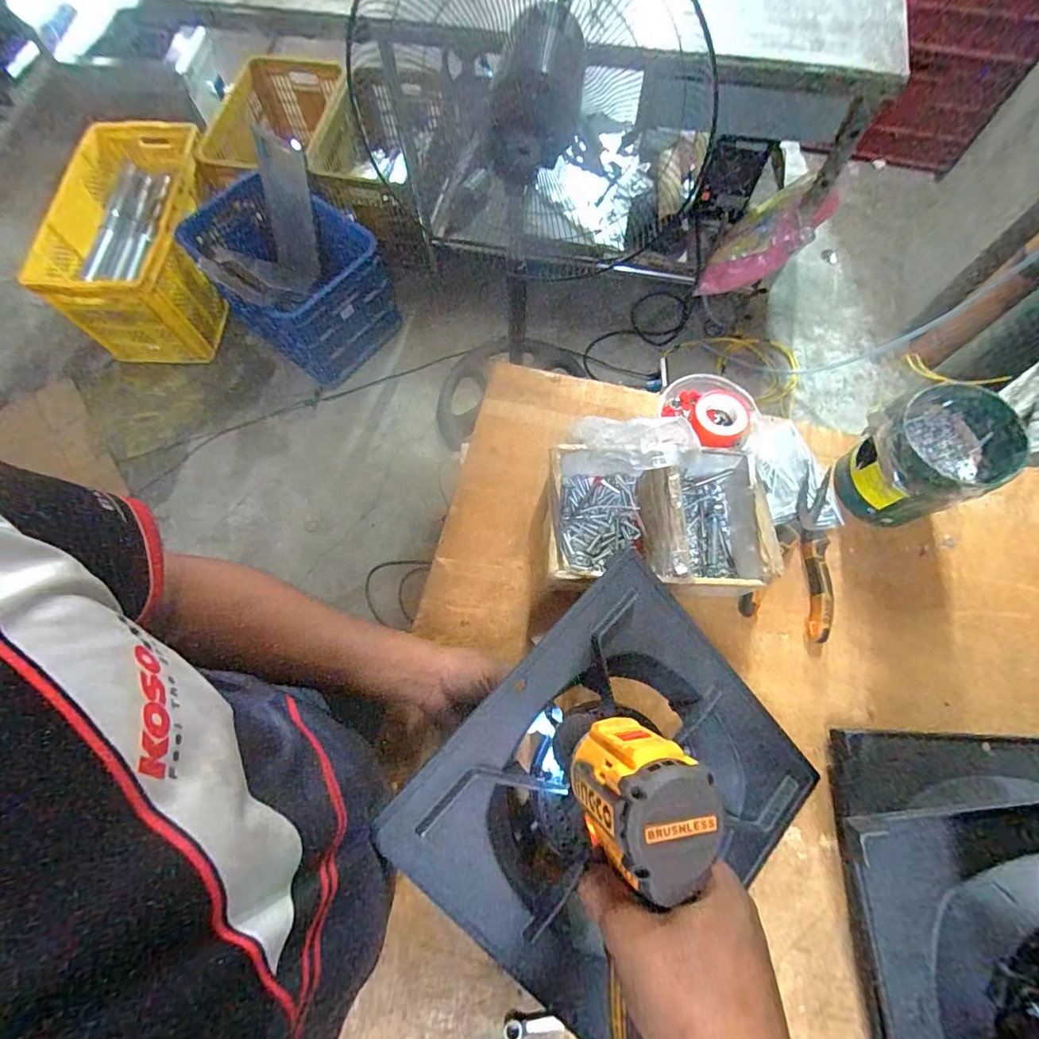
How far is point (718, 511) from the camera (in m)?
0.489
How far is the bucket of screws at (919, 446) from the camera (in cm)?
53.5
